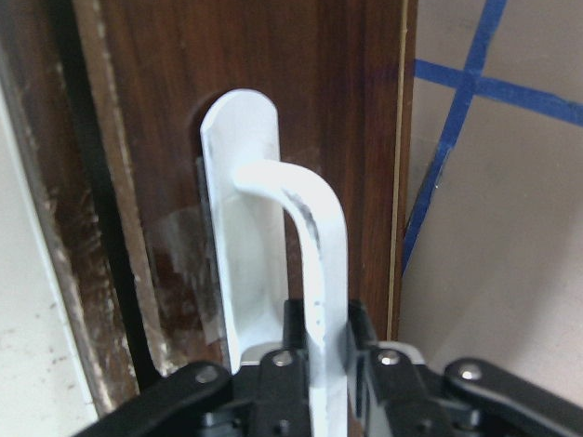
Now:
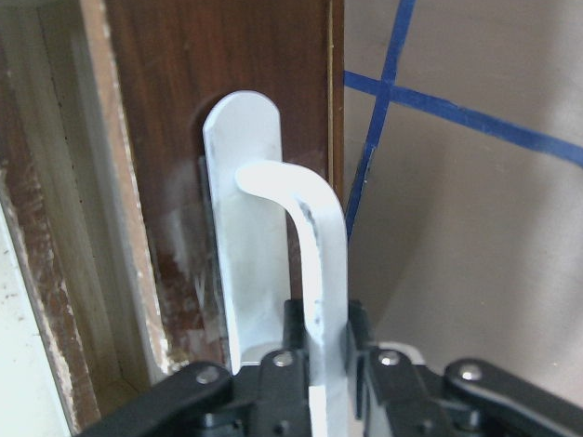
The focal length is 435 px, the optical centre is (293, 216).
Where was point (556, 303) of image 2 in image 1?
out of view
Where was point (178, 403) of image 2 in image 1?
on the gripper
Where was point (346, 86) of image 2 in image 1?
[417, 78]
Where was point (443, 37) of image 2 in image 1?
[552, 18]
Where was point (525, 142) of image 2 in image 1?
out of view
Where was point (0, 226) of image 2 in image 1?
[46, 273]
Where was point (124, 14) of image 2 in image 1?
moved
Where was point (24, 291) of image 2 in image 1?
[75, 353]
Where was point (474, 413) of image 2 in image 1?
on the gripper
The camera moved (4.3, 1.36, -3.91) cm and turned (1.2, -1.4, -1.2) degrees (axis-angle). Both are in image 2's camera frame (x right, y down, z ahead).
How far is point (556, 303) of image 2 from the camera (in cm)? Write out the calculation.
Same point in image 1: out of view, so can't triangulate
Estimated depth ≈ 23.9 cm
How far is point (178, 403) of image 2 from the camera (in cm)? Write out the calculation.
Same point in image 1: it moves with the camera, so can't triangulate
Estimated depth ≈ 9.3 cm
